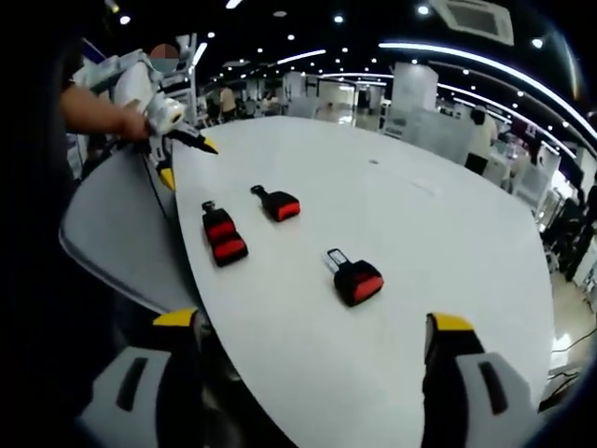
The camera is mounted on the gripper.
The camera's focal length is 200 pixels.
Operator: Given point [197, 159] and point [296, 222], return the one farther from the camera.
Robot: point [197, 159]
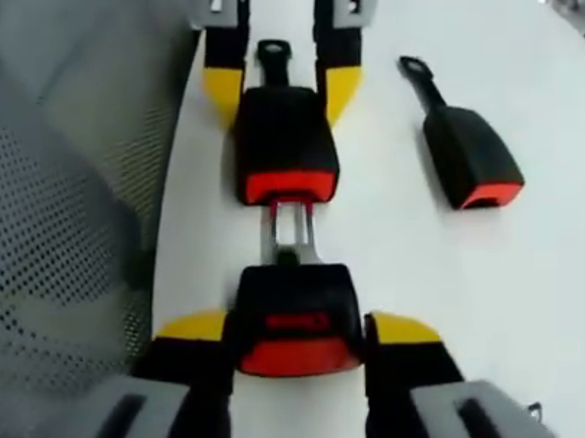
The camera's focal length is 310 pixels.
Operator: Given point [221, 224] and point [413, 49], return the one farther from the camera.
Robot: point [413, 49]
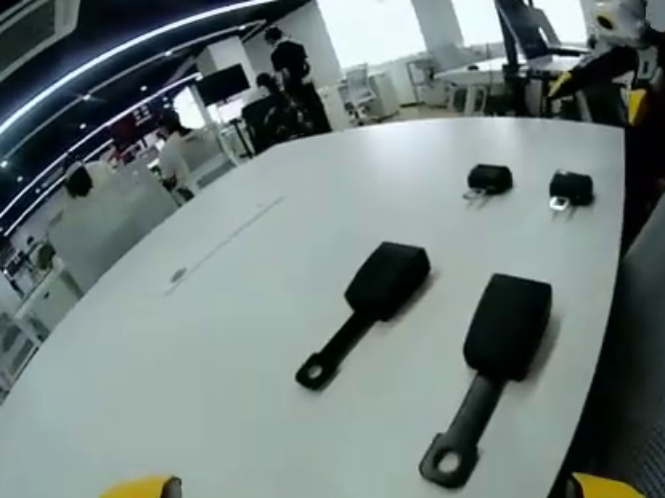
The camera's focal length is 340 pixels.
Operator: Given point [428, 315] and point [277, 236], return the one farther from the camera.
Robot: point [277, 236]
